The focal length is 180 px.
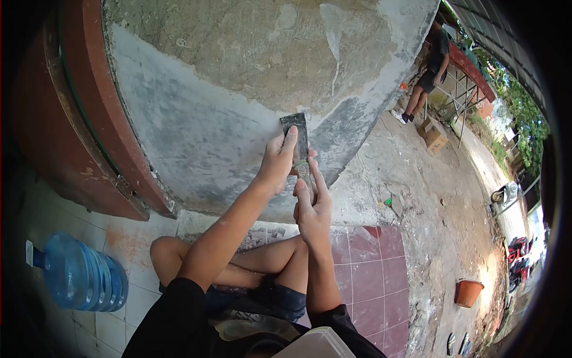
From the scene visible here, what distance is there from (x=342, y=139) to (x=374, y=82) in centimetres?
15.3

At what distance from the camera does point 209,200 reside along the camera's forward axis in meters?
0.654

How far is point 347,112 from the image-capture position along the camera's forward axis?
31.7cm

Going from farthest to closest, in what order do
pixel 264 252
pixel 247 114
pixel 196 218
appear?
pixel 196 218, pixel 264 252, pixel 247 114

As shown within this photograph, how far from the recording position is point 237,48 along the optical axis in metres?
0.225

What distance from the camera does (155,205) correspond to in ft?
2.028

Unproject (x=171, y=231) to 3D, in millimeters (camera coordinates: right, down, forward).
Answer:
(-454, 217, 679)

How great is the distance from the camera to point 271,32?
20.3cm

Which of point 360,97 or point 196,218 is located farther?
point 196,218

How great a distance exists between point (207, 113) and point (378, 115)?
1.134ft

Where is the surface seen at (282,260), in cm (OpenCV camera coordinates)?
(2.4, 26.6, 57.1)

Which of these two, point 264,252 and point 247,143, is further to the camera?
point 264,252

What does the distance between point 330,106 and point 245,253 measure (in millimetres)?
562

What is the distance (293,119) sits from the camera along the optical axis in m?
0.333

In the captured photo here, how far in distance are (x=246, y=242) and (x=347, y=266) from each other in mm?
484

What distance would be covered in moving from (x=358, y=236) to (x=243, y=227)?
0.738 metres

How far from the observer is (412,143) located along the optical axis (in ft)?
4.910

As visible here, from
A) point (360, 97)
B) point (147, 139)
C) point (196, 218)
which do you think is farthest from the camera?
point (196, 218)

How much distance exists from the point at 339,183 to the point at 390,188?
435mm

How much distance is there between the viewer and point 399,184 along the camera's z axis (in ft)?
3.781

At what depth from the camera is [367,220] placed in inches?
36.80

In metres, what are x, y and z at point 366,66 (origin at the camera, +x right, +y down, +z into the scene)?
(0.150, -0.188, 0.231)
